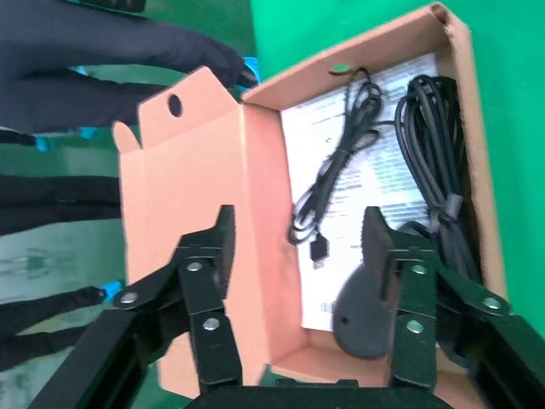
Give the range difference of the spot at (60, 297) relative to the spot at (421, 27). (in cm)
212
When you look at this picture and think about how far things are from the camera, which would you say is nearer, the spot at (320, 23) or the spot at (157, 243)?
spot at (320, 23)
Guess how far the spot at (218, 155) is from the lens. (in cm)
35
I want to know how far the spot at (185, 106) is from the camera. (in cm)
37
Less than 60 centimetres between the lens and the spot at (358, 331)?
yes
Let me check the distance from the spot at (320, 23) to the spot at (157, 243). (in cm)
28
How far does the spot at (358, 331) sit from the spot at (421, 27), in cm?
22
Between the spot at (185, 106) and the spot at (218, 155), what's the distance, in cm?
7
